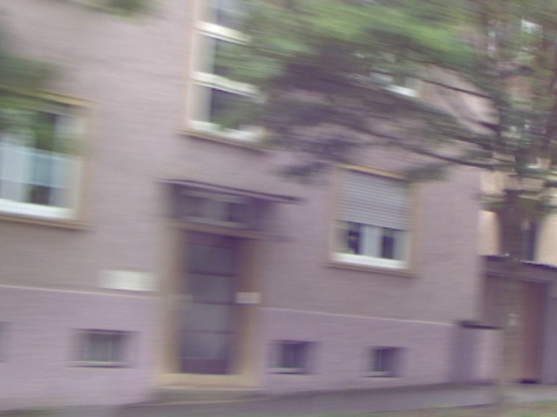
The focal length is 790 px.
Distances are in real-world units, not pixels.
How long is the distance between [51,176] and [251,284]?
11.1 feet

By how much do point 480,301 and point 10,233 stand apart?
924cm

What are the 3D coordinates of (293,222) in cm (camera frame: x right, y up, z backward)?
(25, -23, -1310)

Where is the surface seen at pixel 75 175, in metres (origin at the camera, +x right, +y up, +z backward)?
(-2.80, 0.43, -11.25)

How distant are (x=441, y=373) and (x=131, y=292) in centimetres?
624

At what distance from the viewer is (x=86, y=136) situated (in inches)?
450

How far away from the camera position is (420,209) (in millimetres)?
14555

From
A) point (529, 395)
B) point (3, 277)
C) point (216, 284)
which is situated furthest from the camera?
point (216, 284)

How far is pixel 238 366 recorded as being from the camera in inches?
489

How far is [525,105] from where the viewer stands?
9.45 metres

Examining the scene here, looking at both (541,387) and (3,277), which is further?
(541,387)

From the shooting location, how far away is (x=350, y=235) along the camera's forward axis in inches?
656

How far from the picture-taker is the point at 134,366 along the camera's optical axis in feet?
37.5

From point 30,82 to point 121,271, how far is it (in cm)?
400

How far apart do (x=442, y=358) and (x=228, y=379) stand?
4.39 meters

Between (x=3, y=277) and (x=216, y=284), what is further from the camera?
(x=216, y=284)

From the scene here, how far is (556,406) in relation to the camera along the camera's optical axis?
10668 mm

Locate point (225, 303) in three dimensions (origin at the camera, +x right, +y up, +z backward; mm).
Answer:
(-887, -1529, -13303)

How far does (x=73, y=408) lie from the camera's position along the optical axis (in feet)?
35.1

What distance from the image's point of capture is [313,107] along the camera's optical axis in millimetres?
9188

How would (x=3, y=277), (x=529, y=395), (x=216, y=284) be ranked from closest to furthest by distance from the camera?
(x=3, y=277)
(x=529, y=395)
(x=216, y=284)

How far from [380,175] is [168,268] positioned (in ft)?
14.4
